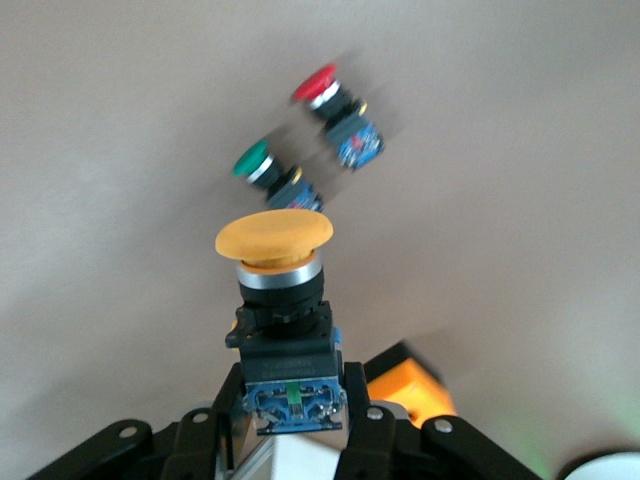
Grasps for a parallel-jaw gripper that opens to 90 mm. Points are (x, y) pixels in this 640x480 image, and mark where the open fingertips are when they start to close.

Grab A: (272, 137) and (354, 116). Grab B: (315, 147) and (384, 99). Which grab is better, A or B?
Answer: B

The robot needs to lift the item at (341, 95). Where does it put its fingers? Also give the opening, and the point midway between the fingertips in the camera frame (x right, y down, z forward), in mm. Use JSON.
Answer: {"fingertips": [[314, 136], [374, 93]], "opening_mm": 60, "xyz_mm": [18, -104, 319]}

